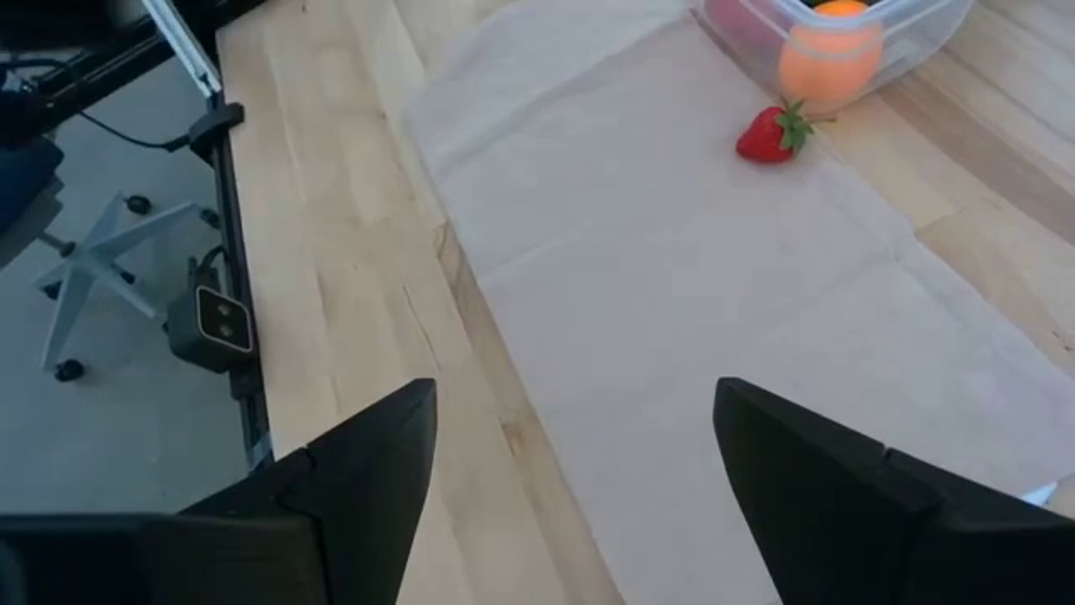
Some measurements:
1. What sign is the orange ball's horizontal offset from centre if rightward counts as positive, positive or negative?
Positive.
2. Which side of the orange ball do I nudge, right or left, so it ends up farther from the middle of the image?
Left.
